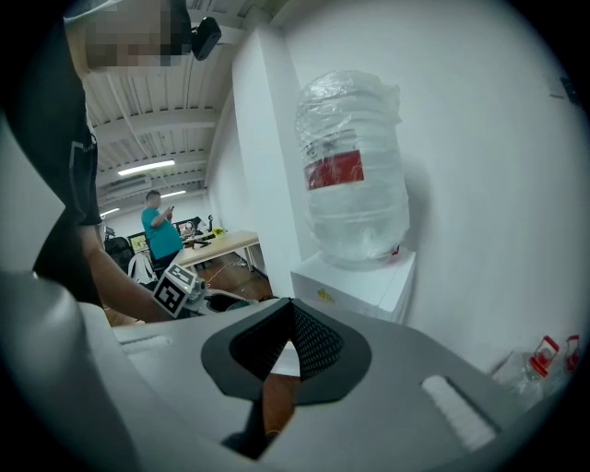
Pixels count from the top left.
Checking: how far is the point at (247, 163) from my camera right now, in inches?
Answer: 36.8 inches
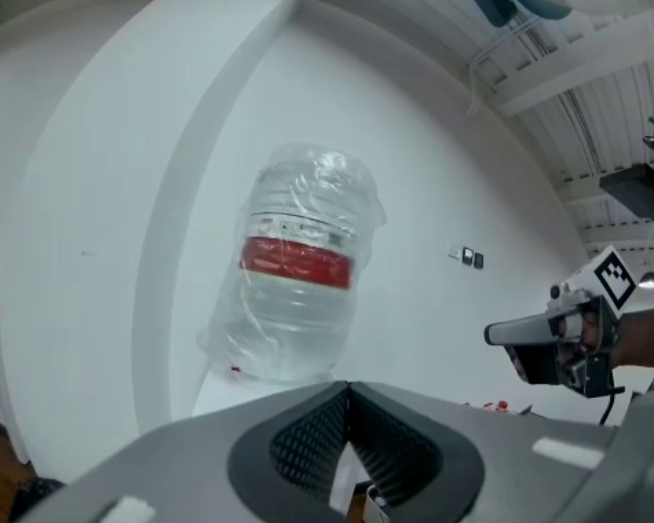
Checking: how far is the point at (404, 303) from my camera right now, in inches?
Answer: 38.1 inches
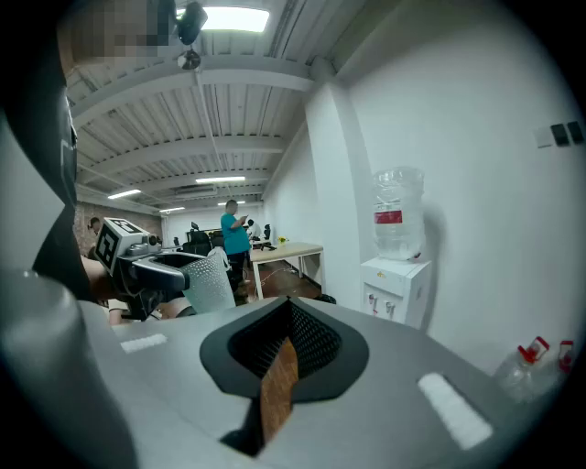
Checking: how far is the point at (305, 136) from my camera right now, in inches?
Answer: 79.3 inches
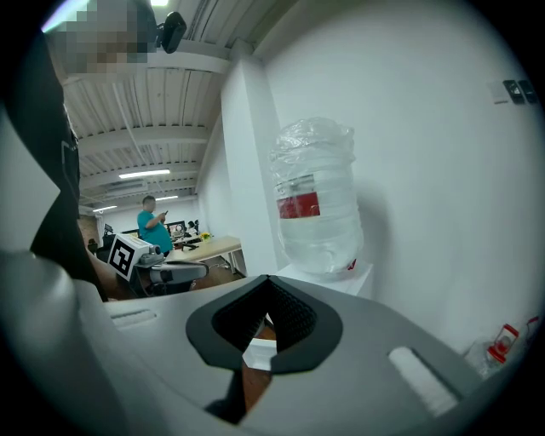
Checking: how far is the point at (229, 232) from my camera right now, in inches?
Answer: 77.2 inches
